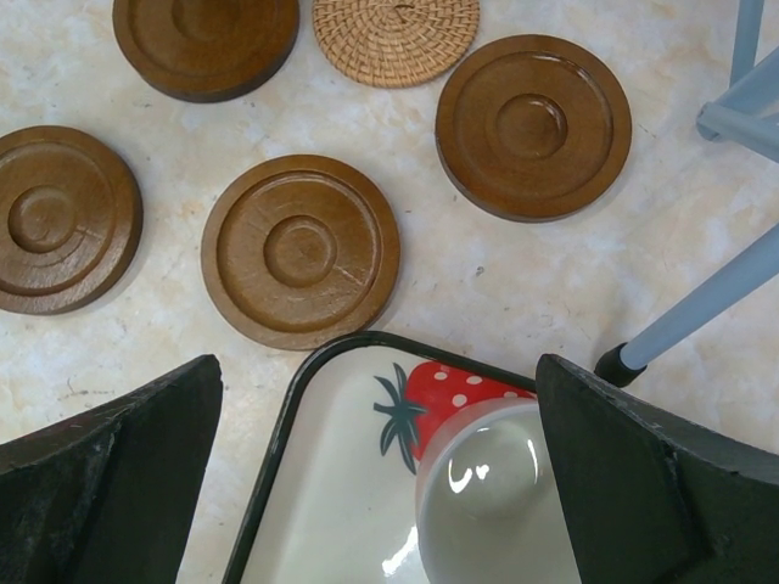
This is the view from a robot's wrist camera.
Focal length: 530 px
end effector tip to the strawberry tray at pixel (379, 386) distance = 13.7 cm
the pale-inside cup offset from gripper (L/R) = right by 5.5 cm
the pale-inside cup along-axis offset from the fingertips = 0.8 cm
